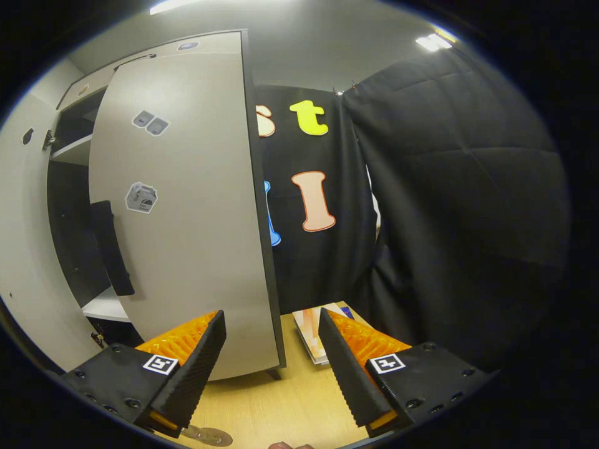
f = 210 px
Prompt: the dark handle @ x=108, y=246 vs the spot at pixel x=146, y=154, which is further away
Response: the spot at pixel x=146, y=154

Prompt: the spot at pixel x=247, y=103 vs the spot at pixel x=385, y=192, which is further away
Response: the spot at pixel x=385, y=192

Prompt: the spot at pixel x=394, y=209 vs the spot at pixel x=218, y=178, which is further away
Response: the spot at pixel x=394, y=209

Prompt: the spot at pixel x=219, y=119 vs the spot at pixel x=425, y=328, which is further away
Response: the spot at pixel x=425, y=328

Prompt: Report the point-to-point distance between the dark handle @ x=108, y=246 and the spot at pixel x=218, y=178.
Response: around 172 mm

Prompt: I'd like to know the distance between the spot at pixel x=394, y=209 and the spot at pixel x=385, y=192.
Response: around 104 mm

